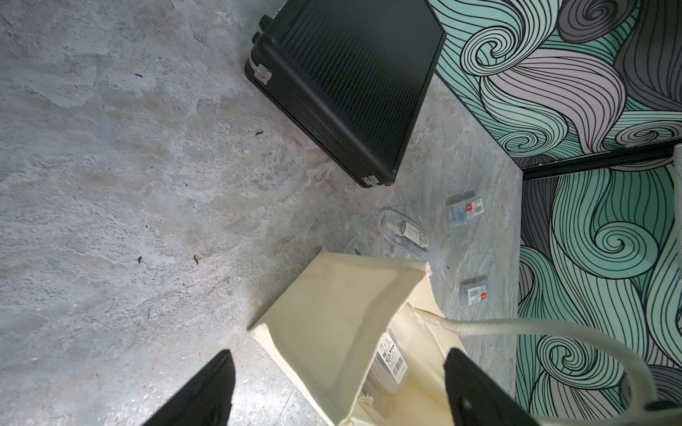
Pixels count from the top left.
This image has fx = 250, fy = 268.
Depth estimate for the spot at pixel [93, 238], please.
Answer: About 196 mm
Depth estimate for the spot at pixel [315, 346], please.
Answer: About 196 mm
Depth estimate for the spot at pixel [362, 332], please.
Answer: About 181 mm
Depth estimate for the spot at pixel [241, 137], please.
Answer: About 273 mm
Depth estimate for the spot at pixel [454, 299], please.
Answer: About 507 mm
